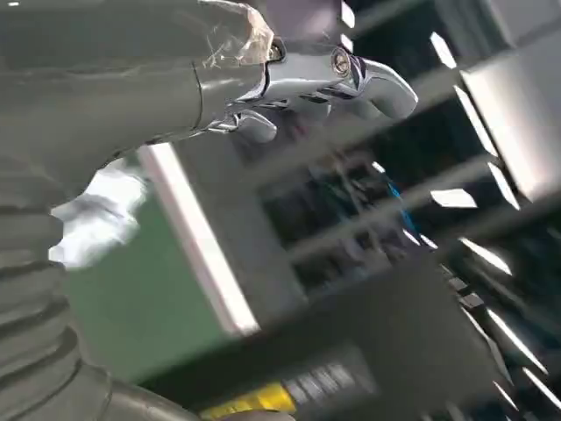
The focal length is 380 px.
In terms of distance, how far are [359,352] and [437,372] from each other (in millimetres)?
76

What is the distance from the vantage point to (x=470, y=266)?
330 mm

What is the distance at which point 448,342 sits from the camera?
337 mm

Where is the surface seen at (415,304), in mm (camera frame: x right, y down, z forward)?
(128, 89, 341)

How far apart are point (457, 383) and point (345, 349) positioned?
0.110m

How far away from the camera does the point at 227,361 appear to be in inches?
15.05

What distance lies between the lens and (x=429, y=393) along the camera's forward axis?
1.125 ft

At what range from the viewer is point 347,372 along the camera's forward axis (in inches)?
14.04

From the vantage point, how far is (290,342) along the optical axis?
36.6cm

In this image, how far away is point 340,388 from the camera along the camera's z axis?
1.178 ft

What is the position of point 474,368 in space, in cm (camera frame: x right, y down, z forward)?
(18.3, 15.0, 33.4)

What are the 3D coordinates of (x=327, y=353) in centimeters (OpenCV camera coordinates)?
(4.6, 13.8, 35.9)

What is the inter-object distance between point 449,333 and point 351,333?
0.092 meters

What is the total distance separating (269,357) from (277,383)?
0.091ft

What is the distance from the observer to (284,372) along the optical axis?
0.369 metres

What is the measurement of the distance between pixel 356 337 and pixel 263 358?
95 mm

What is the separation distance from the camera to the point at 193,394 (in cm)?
39.2

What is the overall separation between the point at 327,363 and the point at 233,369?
0.095 meters
